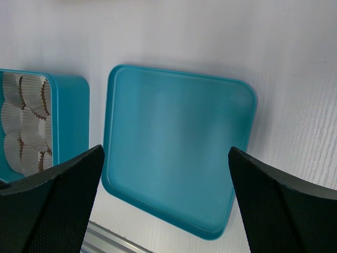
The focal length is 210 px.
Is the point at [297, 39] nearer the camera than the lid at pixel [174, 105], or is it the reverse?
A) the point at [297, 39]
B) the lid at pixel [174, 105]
A)

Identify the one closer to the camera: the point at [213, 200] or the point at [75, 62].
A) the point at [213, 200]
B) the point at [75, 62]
A)

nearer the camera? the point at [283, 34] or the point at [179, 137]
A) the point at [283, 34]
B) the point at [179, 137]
A)

